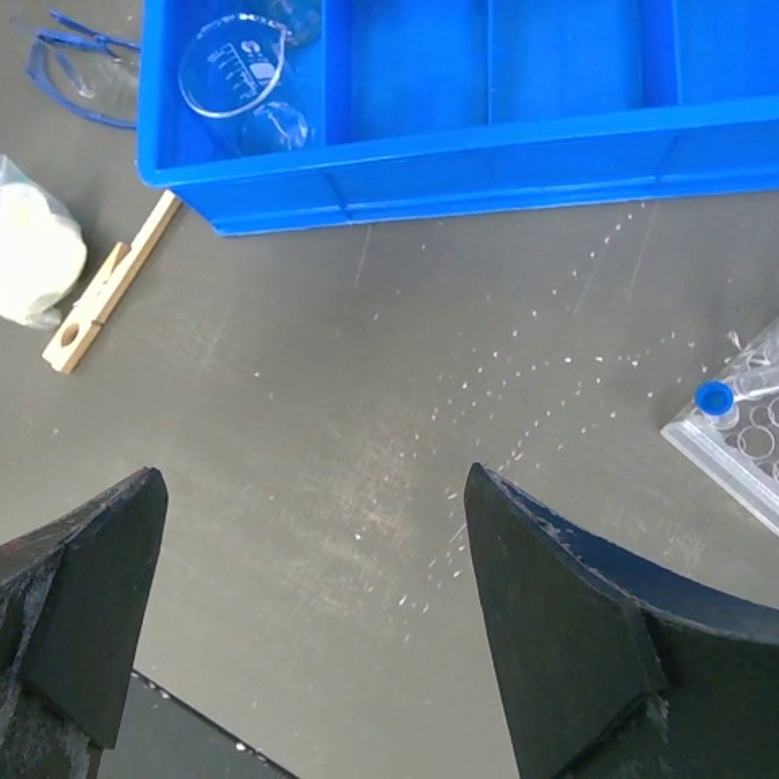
**How far in front of the tool tip does the blue bin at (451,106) sit along the gripper's axis, ignoring sideways offset?**
0.284 meters

**In the photo, does the blue bin appear to the left of the hand? Reply YES or NO.**
NO

